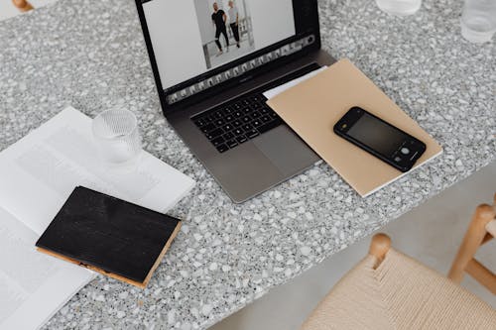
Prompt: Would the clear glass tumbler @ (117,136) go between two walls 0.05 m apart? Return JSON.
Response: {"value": false}

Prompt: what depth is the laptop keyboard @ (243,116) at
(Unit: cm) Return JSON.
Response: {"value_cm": 129.7}

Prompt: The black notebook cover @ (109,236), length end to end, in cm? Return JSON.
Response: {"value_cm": 16.6}

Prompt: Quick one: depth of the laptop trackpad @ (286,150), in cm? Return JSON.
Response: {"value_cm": 125.3}

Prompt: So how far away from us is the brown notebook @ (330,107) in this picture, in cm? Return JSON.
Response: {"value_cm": 129.1}

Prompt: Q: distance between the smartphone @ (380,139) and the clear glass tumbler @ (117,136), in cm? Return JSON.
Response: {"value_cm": 38.7}

